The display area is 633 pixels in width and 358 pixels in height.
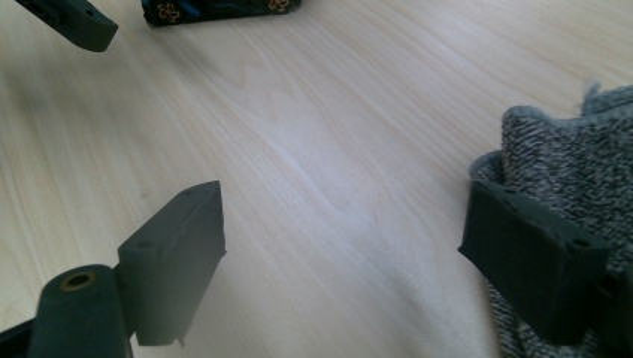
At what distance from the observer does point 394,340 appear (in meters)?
0.139

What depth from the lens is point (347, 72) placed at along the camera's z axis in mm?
220

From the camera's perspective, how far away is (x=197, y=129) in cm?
20.7

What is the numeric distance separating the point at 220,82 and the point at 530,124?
18.7cm

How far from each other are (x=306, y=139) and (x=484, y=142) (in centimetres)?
10.2

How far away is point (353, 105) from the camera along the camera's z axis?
205 millimetres

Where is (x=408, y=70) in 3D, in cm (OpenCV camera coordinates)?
(6.2, -7.2, 21.6)

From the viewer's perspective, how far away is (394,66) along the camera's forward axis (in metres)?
0.219

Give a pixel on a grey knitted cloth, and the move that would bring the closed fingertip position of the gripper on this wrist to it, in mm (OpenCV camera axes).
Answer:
(574, 157), offset (95, -15, 18)

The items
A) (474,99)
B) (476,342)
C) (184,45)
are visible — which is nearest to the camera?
(476,342)

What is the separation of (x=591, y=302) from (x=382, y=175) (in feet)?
0.391

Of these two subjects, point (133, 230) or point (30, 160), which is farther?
point (30, 160)

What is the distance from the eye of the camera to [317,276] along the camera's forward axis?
155mm

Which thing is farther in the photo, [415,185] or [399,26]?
[399,26]

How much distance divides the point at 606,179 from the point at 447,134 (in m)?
0.080

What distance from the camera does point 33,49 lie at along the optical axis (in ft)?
0.879

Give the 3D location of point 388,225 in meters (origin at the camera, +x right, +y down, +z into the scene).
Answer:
(0.037, 0.024, 0.164)

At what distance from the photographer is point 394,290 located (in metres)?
0.149
